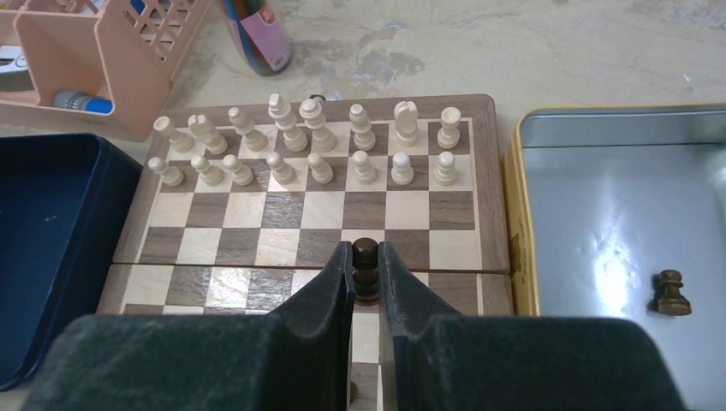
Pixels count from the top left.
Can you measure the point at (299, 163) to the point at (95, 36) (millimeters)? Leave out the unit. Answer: 215
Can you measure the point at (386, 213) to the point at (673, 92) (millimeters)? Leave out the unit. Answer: 258
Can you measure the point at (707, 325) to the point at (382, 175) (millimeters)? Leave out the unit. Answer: 230
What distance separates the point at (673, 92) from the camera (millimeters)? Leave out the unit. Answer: 300
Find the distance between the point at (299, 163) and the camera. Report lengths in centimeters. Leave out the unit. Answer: 29.1
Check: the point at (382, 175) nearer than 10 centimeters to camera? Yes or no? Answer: No.
